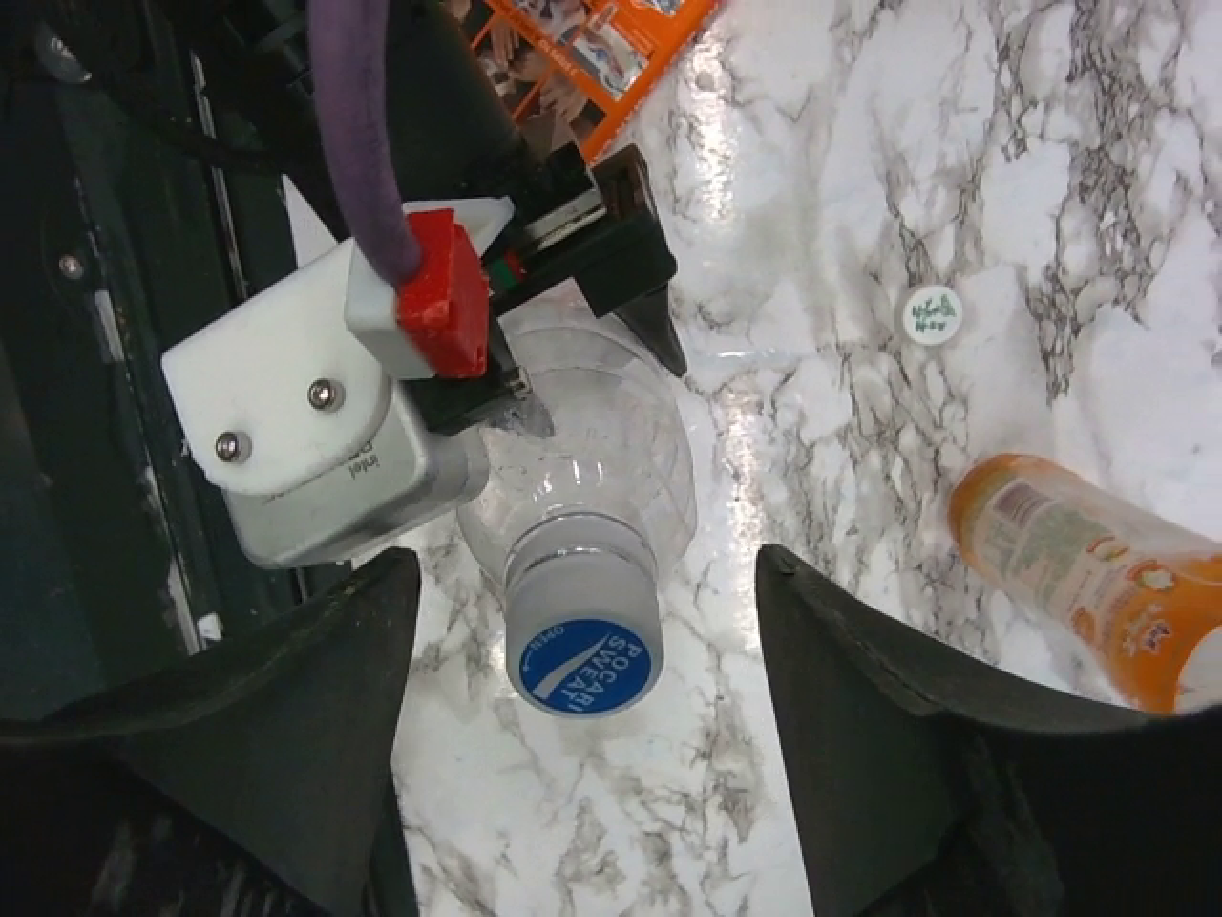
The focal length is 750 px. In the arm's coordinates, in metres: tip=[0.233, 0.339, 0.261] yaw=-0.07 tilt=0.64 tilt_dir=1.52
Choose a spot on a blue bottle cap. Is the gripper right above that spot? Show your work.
Blue bottle cap: pixel (583, 660)
Going straight down, the gripper lands at: (585, 561)
Offset right in the image ~ 0.000 m
Offset up in the image ~ -0.014 m
Image right, in the arm's axes = (cos(yaw), sin(yaw)) = (cos(-0.07), sin(-0.07)) = (0.998, -0.070)
Image up, in the arm's axes = (-sin(yaw), cos(yaw)) = (0.070, 0.998)
Move = offset right * image right + offset up * image up = 0.000 * (0.998, -0.070) + (-0.014) * (0.070, 0.998) = (-0.001, -0.014) m
Target = tip + move = (0.233, 0.339) + (-0.001, -0.014) = (0.232, 0.325) m
Distance to move = sqrt((-0.001)**2 + (-0.014)**2) = 0.014 m
Lined up (within 0.02 m)? 0.014 < 0.02, so yes
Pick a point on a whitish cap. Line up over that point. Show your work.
Whitish cap: pixel (930, 312)
Going straight down, the gripper lands at: (585, 561)
Offset right in the image ~ 0.156 m
Offset up in the image ~ 0.040 m
Image right, in the arm's axes = (cos(yaw), sin(yaw)) = (cos(-0.07), sin(-0.07)) = (0.998, -0.070)
Image up, in the arm's axes = (-sin(yaw), cos(yaw)) = (0.070, 0.998)
Move = offset right * image right + offset up * image up = 0.156 * (0.998, -0.070) + 0.040 * (0.070, 0.998) = (0.158, 0.029) m
Target = tip + move = (0.233, 0.339) + (0.158, 0.029) = (0.391, 0.368) m
Distance to move = sqrt(0.158**2 + 0.029**2) = 0.161 m
Lined up to begin with (within 0.02 m)? 0.161 >= 0.02, so no
